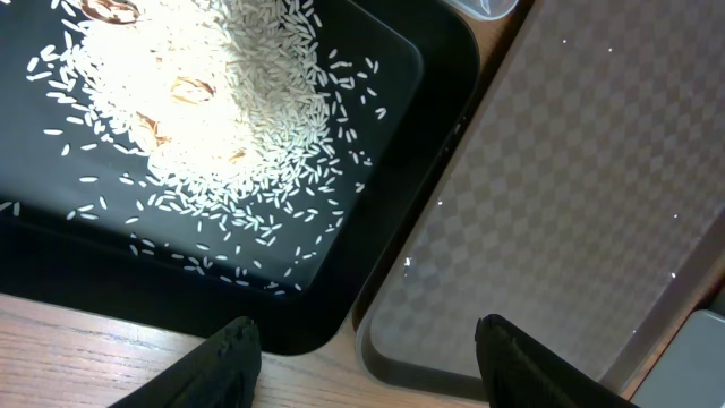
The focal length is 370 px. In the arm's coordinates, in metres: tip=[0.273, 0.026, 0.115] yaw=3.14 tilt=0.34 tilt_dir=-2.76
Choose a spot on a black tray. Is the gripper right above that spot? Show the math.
Black tray: at (71, 268)
Going straight down, the gripper lands at: (295, 195)
Gap right in the picture ≈ -0.108 m
Gap up in the picture ≈ -0.022 m
Picture right, in the arm's axes = (cos(yaw), sin(yaw)) = (cos(3.14), sin(3.14)) = (-1.000, 0.002)
Picture up, in the arm's axes = (-sin(yaw), cos(yaw)) = (-0.002, -1.000)
Move = gap right * picture right + gap up * picture up = -0.108 * (-1.000, 0.002) + (-0.022) * (-0.002, -1.000) = (0.108, 0.022) m
Goal = tip + move = (0.273, 0.026) + (0.108, 0.022) = (0.381, 0.048) m
Distance to move = sqrt(0.108^2 + 0.022^2) = 0.110 m
Lined up (within 0.02 m)? 0.110 >= 0.02, so no
